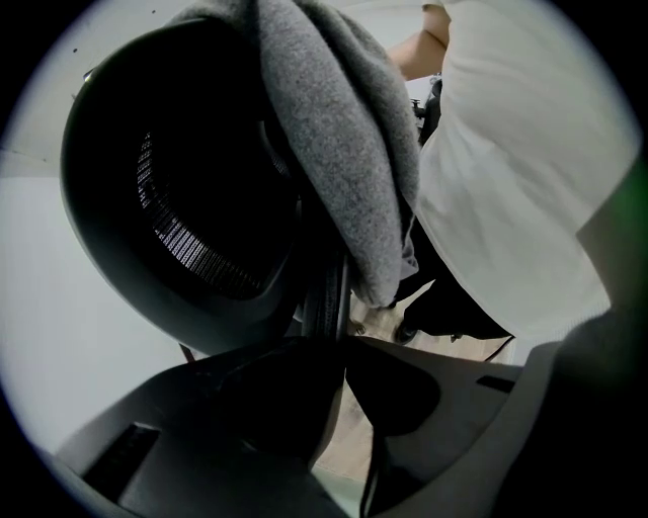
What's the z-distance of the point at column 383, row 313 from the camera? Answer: Roughly 43.9 inches.
